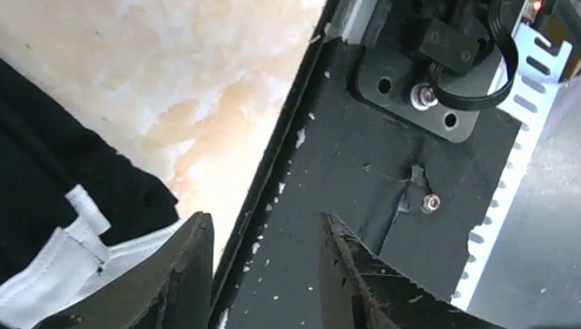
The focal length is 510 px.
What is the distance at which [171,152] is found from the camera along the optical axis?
8.50 inches

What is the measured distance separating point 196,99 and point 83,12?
0.056 m

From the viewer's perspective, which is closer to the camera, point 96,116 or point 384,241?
point 96,116

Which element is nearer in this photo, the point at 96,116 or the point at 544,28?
the point at 96,116

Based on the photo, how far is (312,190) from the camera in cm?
24.0

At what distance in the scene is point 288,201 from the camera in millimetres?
237

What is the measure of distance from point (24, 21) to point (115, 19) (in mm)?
34

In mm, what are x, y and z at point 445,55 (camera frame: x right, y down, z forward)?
(71, -50, 236)

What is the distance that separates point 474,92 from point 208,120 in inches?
5.13

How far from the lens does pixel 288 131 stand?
23.5 cm

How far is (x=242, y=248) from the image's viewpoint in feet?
0.767

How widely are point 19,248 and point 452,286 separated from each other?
209 millimetres

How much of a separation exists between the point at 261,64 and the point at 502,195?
0.150 metres

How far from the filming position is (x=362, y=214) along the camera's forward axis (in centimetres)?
25.1

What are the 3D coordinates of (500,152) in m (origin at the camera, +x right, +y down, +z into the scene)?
(0.110, -0.007, 0.273)

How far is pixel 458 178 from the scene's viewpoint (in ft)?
0.865

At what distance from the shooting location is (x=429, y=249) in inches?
10.37

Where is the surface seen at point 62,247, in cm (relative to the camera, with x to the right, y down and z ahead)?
(-8.5, 3.1, 18.4)

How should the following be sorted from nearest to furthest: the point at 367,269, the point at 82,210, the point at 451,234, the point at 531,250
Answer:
the point at 367,269
the point at 82,210
the point at 451,234
the point at 531,250

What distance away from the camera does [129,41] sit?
0.667ft

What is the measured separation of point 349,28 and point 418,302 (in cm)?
17.4

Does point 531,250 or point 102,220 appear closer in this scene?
point 102,220

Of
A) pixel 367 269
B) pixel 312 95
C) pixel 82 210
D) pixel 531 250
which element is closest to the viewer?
pixel 367 269
